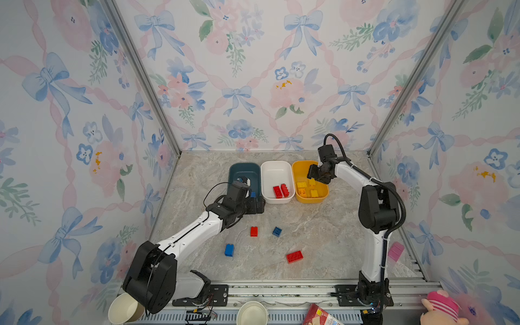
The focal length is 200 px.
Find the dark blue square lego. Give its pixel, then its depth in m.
(277, 231), 0.899 m
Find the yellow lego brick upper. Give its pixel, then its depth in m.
(301, 185), 1.054 m
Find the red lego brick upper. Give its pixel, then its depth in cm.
(278, 195), 102.3 cm
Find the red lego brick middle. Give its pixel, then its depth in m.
(286, 192), 1.024 m
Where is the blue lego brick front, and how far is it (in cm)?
(229, 248), 85.3 cm
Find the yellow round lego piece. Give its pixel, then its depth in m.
(301, 191), 1.006 m
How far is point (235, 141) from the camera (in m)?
1.211
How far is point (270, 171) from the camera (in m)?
1.120
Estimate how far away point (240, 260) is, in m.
0.837
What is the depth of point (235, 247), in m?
0.873
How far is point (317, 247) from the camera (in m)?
0.876
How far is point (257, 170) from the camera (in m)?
1.064
